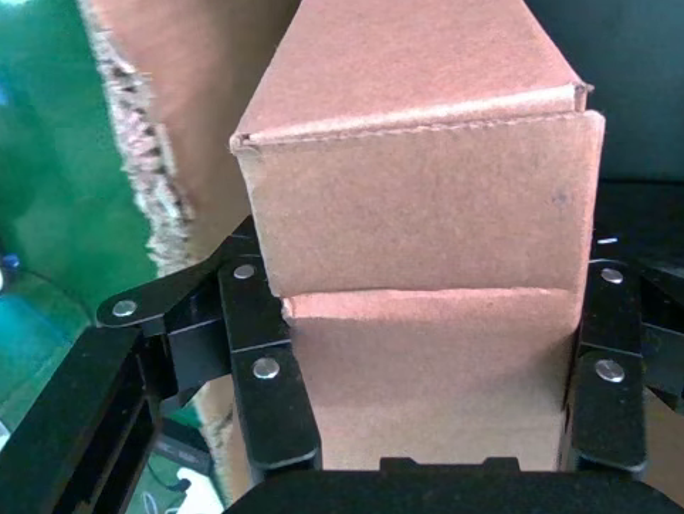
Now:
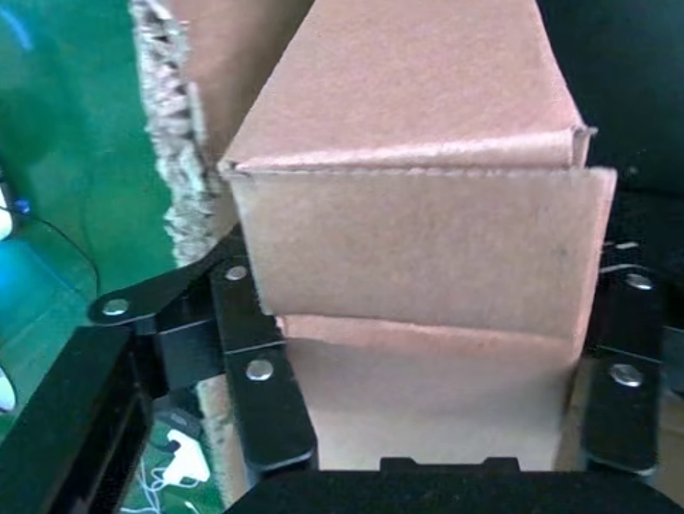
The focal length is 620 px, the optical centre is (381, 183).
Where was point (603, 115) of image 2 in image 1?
hidden
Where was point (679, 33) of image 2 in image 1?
[594, 32]
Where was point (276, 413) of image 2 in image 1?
on the gripper
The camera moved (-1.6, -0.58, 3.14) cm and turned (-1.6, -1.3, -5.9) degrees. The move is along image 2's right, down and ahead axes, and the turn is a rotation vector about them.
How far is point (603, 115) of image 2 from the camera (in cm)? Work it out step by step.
In image 1: hidden, so can't triangulate
Depth ≈ 38.1 cm
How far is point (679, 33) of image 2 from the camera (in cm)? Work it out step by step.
In image 1: (594, 32)
Lens distortion: small
Without the rotation = (594, 32) rotated by (1.6, 1.3, 5.9) degrees = (627, 36)
Disparity in x = 627 − 679 = -52 px
Pixels from centre = 627 − 381 = 246 px
Depth = (focal length × move right − pixels from centre × move ahead) / disparity = (620 × (-1.6) − 246 × 3.14) / (-52) = (-992 − 772.44) / (-52) = -1764.44 / (-52) = 33.9 cm
